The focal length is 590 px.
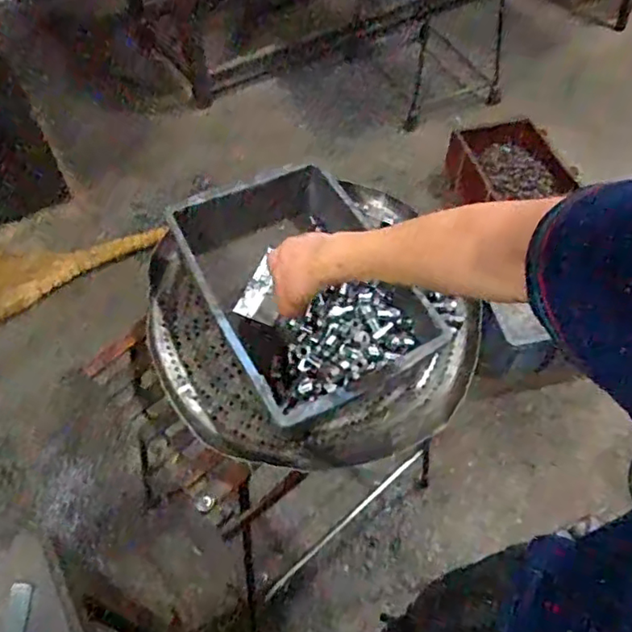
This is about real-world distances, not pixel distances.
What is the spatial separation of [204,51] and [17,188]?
80.4cm

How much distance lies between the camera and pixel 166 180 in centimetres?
172.5

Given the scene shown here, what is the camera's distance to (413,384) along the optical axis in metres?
0.682

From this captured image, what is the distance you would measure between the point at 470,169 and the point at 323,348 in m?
1.185

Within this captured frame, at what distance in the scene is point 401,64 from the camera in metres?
1.999

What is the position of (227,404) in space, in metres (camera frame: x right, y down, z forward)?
(-0.097, 0.097, 0.651)

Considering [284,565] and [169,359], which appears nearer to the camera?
[169,359]

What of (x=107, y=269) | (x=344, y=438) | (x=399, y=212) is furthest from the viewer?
(x=107, y=269)

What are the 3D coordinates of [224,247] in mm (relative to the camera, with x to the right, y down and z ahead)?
(-112, -83, 729)

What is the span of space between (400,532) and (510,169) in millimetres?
1024

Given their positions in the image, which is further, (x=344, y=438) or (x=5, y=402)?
(x=5, y=402)

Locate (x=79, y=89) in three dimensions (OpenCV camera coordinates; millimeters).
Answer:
(-634, -606, 1595)

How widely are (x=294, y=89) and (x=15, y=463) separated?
143.5cm

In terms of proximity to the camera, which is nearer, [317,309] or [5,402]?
[317,309]

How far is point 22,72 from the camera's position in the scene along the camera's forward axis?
1.526m

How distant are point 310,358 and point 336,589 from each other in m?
0.709

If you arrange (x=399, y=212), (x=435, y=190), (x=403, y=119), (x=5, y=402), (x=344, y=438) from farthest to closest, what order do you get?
(x=403, y=119), (x=435, y=190), (x=5, y=402), (x=399, y=212), (x=344, y=438)

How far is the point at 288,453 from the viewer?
60.9 cm

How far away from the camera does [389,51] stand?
2000 mm

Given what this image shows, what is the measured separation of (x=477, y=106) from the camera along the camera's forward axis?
2034 mm

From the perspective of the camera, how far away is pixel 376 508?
1207mm

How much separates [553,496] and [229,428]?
2.937 feet

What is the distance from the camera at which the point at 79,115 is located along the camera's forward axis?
1.609 metres
